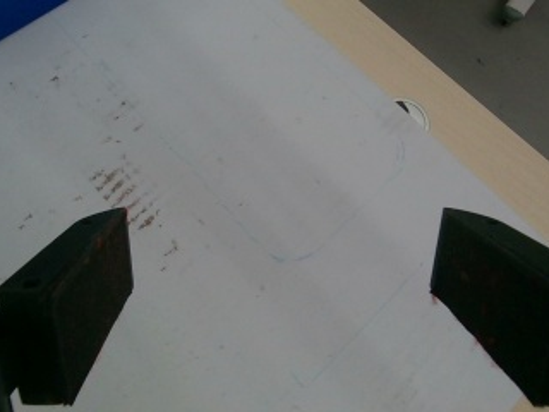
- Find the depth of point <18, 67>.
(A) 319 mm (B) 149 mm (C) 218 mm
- A
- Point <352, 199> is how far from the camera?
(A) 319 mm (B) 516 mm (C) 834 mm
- A
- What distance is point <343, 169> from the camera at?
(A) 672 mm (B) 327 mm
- B
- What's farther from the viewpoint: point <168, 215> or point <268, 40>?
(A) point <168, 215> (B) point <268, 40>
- B
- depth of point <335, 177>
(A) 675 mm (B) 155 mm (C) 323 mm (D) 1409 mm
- C
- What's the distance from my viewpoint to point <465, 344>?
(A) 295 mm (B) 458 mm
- A
